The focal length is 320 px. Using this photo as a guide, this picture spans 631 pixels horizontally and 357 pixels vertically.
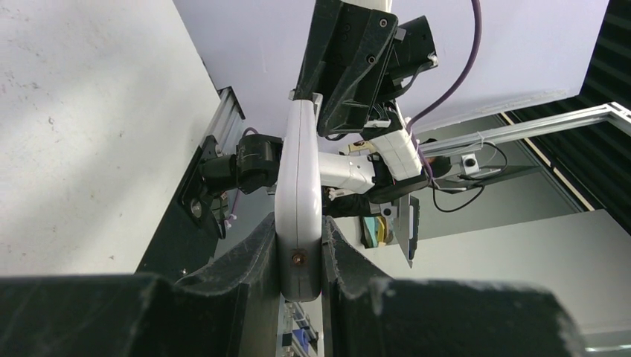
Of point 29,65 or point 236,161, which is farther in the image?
point 236,161

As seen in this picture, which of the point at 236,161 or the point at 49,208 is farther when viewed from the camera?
the point at 236,161

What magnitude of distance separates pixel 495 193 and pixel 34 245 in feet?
11.487

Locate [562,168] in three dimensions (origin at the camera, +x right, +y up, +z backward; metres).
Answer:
(2.250, 0.126, -2.874)

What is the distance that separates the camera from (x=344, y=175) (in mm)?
577

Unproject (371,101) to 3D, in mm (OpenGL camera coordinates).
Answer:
(52, 73, -290)

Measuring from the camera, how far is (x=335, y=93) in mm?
242

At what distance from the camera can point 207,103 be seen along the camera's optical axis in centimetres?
65.8

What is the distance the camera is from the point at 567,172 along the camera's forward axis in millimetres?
2841

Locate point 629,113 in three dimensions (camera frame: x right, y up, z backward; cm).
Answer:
(75.2, 16.4, -75.9)

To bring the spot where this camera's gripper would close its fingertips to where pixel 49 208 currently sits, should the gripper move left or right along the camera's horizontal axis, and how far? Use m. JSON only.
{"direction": "left", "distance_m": 0.237}

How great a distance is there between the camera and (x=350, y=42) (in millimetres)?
268

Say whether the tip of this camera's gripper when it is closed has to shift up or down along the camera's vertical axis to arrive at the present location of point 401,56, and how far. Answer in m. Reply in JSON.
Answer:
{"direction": "up", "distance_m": 0.151}

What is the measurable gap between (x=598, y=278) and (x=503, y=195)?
99.3 centimetres

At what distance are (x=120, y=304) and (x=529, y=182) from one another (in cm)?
371.5

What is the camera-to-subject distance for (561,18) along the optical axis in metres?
0.752

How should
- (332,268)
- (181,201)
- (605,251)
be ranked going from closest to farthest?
(332,268) → (181,201) → (605,251)

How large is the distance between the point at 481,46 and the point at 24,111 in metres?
0.877

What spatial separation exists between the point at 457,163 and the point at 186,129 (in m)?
0.707

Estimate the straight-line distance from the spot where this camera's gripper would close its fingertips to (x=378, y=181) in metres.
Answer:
0.483

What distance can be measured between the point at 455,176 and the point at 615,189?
8.178 ft

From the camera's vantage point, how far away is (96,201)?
1.127 ft

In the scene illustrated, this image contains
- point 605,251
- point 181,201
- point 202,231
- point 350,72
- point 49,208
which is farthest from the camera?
point 605,251

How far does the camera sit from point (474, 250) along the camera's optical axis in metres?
2.742

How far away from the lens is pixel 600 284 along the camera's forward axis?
2275 mm

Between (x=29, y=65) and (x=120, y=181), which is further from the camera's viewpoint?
(x=120, y=181)

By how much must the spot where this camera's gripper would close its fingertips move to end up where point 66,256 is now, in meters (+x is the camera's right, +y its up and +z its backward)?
(-0.226, -0.053, -0.149)
